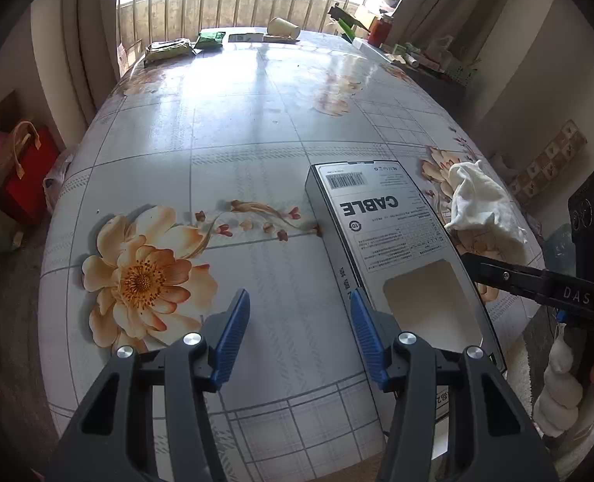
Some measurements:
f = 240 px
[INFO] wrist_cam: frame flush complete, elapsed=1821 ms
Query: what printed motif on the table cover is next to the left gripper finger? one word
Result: Flower
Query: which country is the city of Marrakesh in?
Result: Morocco
Query: Is the gap between the camera and the crumpled white cloth located at [483, 205] smaller than 300mm? Reply YES or NO.
Result: YES
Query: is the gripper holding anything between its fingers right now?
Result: No, nothing held
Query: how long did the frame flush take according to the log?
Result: 1821 ms
Query: Could you check if the flowered table located at [261, 143] is closer to the camera than 300mm? Reply YES or NO.
Result: YES
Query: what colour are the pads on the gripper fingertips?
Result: The fingertip pads are blue.
